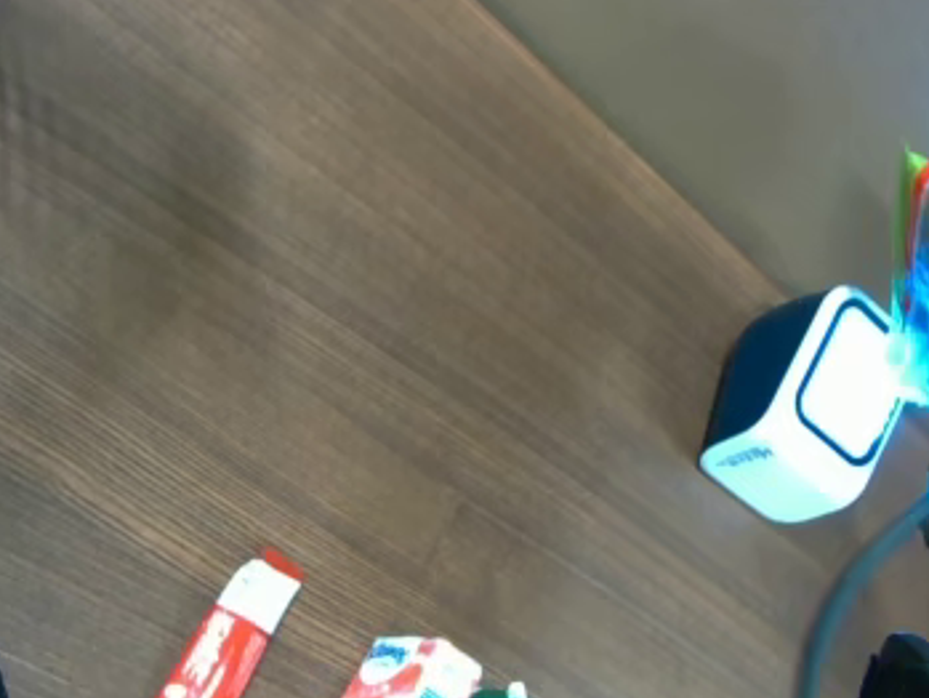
> If the white barcode scanner were pushed directly away from the centre of the photo, which way would it move in the image, right or left?
Right
> If this image were split down the middle into two tiles, which tile would hold the white barcode scanner, left or right?
Right
